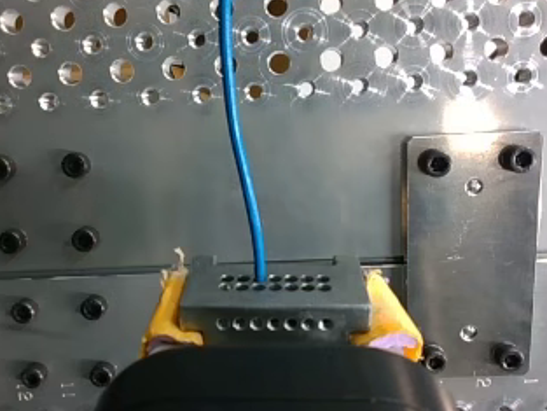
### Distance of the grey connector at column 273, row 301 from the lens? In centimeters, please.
11.1 centimetres

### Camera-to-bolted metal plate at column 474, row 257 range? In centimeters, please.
21.0 centimetres

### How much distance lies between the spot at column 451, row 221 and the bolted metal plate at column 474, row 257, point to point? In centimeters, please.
1.8 centimetres

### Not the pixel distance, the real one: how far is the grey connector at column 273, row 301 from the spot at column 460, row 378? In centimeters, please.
15.0 centimetres

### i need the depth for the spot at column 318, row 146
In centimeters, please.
20.7 centimetres

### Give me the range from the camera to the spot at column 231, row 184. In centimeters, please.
21.1 centimetres

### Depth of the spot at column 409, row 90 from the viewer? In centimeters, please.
20.2 centimetres

